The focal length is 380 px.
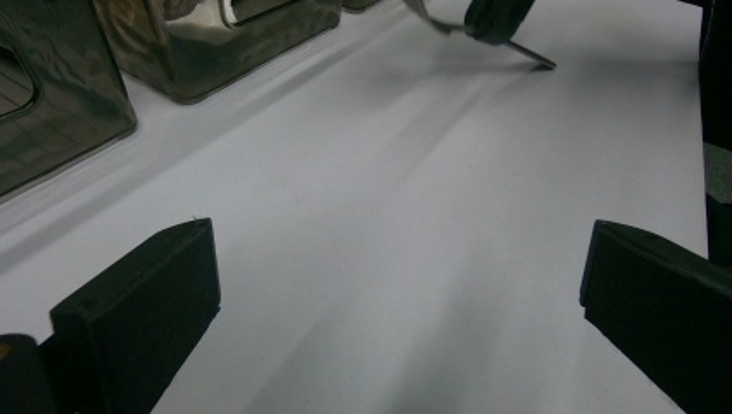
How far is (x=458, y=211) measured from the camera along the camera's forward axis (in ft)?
0.585

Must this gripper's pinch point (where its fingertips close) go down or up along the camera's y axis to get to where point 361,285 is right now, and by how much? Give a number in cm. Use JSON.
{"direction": "down", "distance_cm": 2.3}

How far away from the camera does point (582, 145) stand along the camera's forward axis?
225 millimetres

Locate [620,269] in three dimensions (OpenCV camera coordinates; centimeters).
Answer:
(4.9, 1.2, 7.1)

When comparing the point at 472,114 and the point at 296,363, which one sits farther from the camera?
the point at 472,114

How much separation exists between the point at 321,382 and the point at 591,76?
291mm

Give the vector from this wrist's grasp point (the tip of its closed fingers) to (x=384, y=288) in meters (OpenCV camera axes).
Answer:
(-0.003, 0.025, 0.034)

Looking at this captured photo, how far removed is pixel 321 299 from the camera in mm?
142

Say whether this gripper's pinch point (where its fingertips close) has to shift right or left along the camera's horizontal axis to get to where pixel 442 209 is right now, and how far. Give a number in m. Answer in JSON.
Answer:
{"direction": "right", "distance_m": 0.027}

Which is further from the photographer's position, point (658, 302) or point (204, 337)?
point (204, 337)

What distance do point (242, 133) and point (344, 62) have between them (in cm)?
9.6

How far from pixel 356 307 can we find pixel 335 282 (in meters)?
0.013

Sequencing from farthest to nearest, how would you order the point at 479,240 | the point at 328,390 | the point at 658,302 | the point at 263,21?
the point at 263,21
the point at 479,240
the point at 328,390
the point at 658,302

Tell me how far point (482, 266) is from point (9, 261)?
182 mm

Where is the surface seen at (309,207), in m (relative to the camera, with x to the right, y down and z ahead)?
(-0.025, 0.000, 0.169)

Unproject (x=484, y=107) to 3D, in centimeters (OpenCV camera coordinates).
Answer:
(7.5, -6.3, 23.7)

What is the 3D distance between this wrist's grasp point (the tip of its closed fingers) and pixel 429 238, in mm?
56

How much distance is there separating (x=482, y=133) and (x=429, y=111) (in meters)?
0.035

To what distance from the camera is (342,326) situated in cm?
13.6

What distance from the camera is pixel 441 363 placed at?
5.17 inches

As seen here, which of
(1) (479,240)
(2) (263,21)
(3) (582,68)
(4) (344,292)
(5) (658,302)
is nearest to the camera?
(5) (658,302)

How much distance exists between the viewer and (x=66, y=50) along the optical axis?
0.144 m

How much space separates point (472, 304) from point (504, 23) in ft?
0.526

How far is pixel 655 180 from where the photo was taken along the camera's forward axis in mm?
211

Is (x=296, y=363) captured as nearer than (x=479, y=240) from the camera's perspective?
Yes

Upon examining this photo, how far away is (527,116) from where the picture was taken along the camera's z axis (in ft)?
0.778

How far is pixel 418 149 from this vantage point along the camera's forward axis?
0.670 ft
